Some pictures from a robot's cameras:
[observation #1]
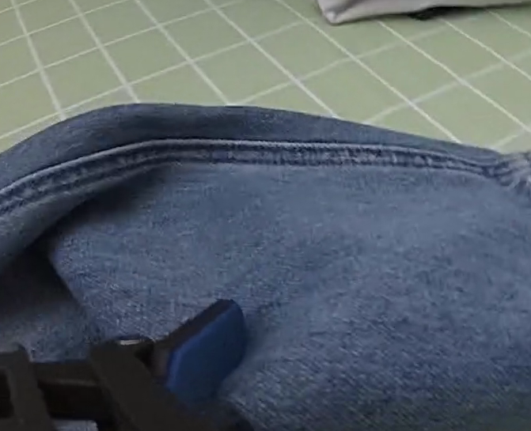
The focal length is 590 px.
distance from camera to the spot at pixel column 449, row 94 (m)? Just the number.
0.284
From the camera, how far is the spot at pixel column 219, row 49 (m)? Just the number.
0.315
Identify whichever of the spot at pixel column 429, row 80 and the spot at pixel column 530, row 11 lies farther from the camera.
spot at pixel column 530, row 11
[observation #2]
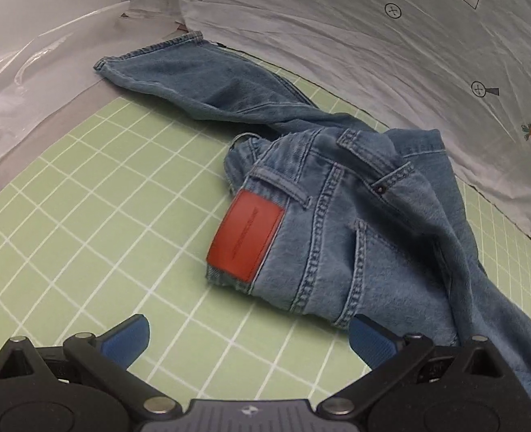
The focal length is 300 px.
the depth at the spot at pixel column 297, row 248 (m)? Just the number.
0.222
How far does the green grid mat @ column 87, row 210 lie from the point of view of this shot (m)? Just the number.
0.250
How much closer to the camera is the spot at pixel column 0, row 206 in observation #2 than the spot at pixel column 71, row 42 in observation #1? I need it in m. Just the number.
0.104
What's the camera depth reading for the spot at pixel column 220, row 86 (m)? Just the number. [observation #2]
0.366
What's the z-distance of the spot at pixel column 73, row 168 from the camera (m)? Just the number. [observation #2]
0.272
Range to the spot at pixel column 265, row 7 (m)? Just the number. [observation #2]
0.467
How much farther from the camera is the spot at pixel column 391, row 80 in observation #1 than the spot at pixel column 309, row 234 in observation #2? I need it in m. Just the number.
0.066
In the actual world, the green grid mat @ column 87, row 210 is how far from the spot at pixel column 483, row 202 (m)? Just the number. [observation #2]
0.585
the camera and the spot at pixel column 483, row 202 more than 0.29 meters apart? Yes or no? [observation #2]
yes
